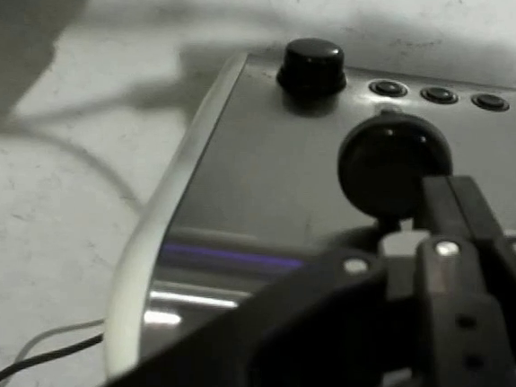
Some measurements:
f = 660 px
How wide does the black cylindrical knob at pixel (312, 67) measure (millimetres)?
Probably around 27 mm.
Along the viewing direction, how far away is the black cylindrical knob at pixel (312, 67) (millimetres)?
That's 267 mm.
